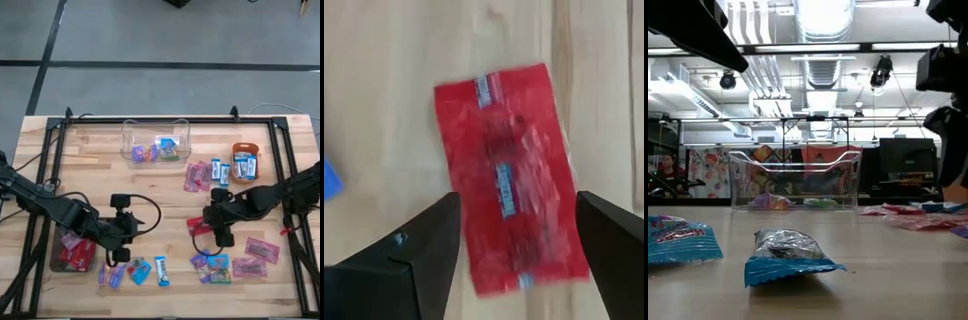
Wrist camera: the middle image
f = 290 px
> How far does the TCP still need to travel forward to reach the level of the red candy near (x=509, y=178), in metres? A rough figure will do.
0.04
